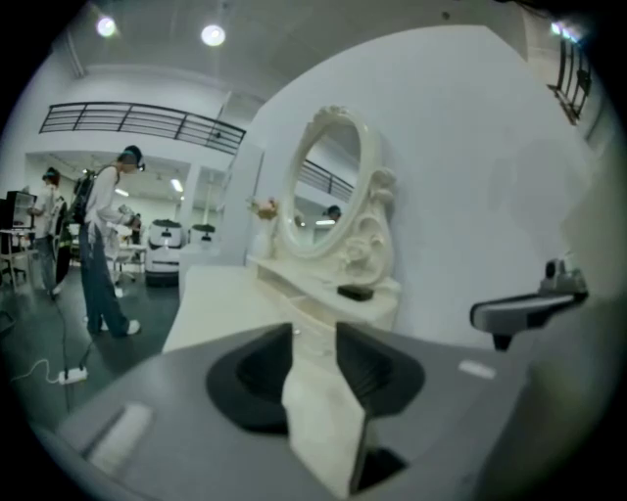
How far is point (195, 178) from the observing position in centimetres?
245.5

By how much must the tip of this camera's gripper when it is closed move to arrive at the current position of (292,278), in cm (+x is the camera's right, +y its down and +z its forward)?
(-7.2, 2.9, 31.7)

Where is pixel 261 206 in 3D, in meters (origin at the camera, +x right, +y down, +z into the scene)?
(-0.271, -0.222, 0.713)

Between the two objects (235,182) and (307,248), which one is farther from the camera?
(235,182)

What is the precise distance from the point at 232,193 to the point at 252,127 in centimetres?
242.1

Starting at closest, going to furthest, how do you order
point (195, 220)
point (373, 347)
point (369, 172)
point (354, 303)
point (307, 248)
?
point (373, 347) < point (354, 303) < point (369, 172) < point (307, 248) < point (195, 220)

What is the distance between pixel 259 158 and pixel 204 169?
243.9 cm

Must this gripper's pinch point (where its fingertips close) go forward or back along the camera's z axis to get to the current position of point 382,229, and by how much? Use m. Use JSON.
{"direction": "forward", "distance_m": 0.230}

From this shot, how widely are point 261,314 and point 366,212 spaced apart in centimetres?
38.3

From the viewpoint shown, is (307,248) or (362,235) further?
(307,248)

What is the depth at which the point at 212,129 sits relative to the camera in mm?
2503

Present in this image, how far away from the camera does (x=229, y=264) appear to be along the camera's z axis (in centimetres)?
122.4

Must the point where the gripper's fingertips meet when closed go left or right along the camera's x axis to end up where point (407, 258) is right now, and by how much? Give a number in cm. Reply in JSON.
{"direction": "right", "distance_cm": 23.1}

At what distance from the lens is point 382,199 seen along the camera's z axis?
34.8 cm

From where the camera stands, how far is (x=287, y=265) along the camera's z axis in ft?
2.014

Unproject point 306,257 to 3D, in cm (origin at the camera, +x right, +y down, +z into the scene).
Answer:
(-3.0, 2.8, 54.9)

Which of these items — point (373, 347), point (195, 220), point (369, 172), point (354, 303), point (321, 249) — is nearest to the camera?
point (373, 347)

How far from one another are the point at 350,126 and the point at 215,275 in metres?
0.845

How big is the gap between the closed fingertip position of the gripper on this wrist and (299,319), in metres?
0.152

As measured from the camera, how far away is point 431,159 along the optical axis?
29.9 centimetres

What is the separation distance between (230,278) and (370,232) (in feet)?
1.970

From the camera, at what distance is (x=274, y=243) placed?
75.2cm

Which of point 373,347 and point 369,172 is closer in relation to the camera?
point 373,347

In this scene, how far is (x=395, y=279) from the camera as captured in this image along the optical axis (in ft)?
1.179

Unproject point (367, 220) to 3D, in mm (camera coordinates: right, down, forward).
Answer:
(140, -78, 368)

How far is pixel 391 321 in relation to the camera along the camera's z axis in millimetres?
311

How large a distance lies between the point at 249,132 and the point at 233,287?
3.542 meters
